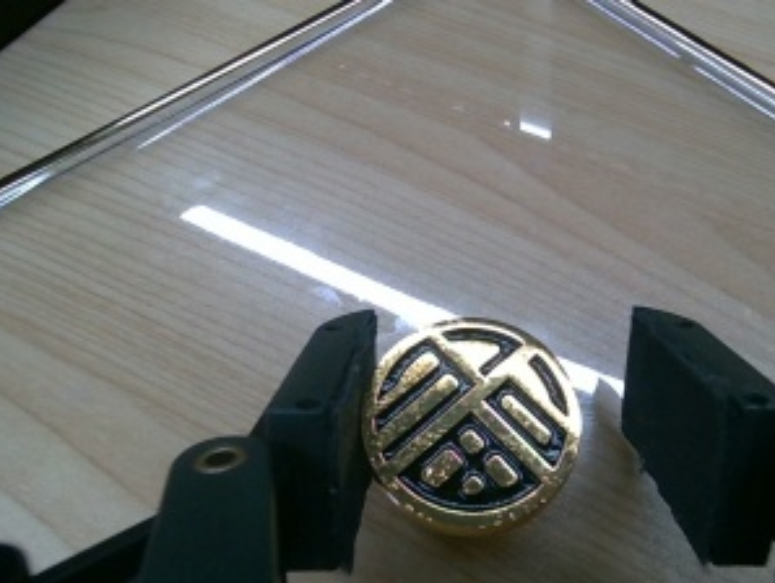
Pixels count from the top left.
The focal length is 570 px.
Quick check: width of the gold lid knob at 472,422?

Roughly 3.0 cm.

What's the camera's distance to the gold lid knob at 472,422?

Roughly 8.2 cm.

